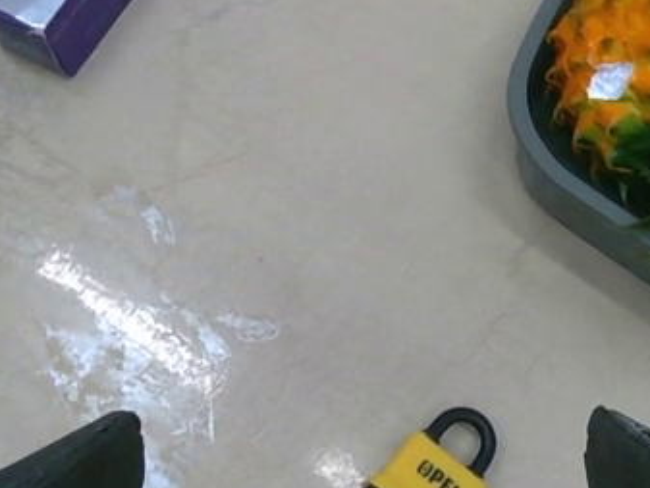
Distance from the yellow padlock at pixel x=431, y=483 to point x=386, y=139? roughly 190 millimetres
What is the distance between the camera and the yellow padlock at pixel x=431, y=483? roughly 325 millimetres
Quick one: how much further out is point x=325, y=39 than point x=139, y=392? roughly 78 millimetres
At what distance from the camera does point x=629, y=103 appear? roughly 336 millimetres
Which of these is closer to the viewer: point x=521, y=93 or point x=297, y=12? point x=521, y=93
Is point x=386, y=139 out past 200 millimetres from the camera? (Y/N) Y
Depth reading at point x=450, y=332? roughly 381 millimetres
